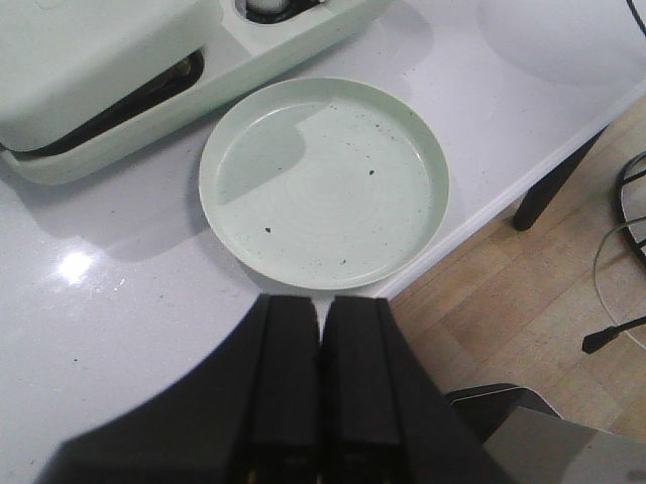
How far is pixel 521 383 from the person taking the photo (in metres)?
1.067

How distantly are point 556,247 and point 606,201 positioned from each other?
0.210m

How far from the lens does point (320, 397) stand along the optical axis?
0.079 metres

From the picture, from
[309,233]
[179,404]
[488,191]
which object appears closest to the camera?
[179,404]

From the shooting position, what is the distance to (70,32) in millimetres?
292

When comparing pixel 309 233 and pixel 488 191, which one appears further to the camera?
pixel 488 191

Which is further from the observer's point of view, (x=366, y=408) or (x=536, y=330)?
(x=536, y=330)

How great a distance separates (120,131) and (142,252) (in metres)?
0.084

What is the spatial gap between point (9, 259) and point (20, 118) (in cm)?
11.4

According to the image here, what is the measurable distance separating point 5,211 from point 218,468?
1.205 ft

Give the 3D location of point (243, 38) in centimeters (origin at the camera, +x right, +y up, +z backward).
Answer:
(-5.9, 13.3, -36.6)

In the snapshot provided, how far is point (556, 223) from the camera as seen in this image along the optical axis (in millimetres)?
1253

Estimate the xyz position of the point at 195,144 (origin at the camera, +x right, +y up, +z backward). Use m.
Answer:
(-0.102, 0.059, -0.392)

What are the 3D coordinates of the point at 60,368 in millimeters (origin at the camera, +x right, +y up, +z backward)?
(-164, -93, -310)

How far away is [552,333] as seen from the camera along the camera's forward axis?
3.680ft

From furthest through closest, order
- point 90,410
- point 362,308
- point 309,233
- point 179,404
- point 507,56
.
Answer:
1. point 507,56
2. point 309,233
3. point 90,410
4. point 362,308
5. point 179,404

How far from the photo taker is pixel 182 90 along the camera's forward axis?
1.116ft

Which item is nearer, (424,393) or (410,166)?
(424,393)

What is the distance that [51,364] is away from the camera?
31.1 centimetres

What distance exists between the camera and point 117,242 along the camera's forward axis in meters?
0.351

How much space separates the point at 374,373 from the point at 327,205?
0.288 meters

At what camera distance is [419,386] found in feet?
0.264

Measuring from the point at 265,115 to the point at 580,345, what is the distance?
1.013m
